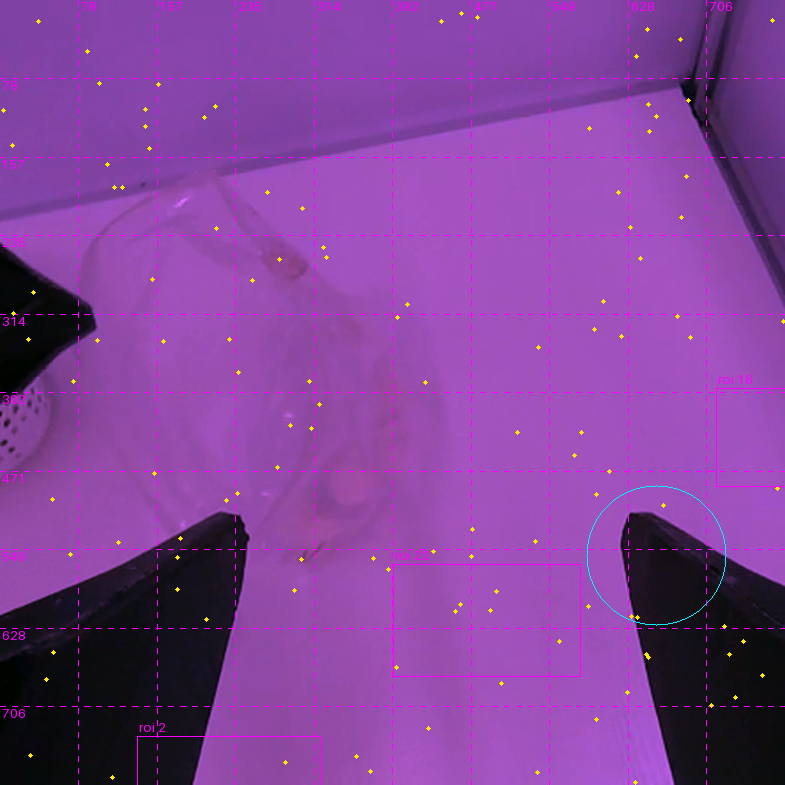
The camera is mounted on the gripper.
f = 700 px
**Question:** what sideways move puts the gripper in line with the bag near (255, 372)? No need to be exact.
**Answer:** 6 in to the left.

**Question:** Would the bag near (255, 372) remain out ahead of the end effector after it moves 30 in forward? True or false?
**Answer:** False.

